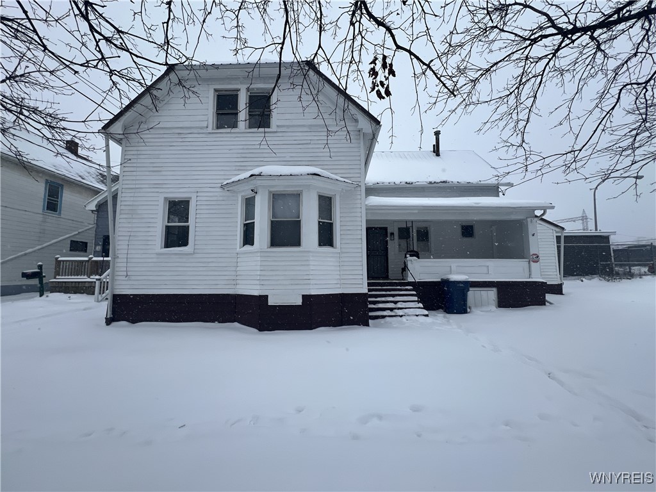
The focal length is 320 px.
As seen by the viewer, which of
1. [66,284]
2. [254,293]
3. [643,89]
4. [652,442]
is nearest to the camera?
[652,442]

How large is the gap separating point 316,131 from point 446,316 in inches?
254

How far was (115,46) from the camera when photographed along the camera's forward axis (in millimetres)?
3562

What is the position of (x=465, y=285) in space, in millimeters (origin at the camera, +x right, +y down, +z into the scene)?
(4258, 1221, 9836)

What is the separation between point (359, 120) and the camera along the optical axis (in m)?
8.23

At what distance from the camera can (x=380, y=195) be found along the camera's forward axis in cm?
1430

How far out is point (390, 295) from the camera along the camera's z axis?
9.73 meters

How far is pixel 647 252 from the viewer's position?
24188 millimetres

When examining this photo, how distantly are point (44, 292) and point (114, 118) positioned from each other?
34.8 ft

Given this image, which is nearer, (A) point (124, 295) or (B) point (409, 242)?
(A) point (124, 295)

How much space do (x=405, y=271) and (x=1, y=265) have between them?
1647 cm

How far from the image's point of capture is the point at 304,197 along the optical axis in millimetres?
7762

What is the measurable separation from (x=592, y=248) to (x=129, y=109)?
1028 inches

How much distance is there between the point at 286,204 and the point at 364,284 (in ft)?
9.34

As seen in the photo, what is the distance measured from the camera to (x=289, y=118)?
28.1ft

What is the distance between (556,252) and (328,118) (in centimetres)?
1349

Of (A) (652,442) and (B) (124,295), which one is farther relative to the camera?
(B) (124,295)

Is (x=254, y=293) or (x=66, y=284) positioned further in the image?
(x=66, y=284)

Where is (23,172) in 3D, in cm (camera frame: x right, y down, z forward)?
(-1352, -329, 1409)

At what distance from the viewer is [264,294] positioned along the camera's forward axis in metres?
7.54

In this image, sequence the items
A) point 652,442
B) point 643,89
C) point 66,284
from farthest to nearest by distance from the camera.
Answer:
point 66,284
point 643,89
point 652,442

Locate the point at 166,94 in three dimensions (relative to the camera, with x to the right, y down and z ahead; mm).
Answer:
(-4278, -4023, 8430)

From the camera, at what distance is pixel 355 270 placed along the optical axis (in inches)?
324
